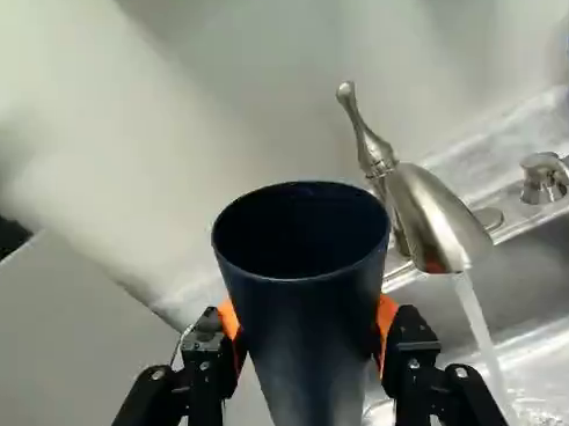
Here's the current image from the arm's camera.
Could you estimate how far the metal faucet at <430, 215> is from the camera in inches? About 7.2 inches from the camera.
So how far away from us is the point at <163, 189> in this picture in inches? Maybe 19.8 inches.
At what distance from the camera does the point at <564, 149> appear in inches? Its depth is about 16.7 inches.
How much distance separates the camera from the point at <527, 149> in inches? 17.2 inches.
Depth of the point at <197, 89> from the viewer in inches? I'd say 17.2 inches.
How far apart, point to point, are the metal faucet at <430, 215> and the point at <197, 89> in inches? 15.0 inches or so.
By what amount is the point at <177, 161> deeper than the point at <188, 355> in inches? I'd say 14.3 inches.
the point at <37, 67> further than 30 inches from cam No
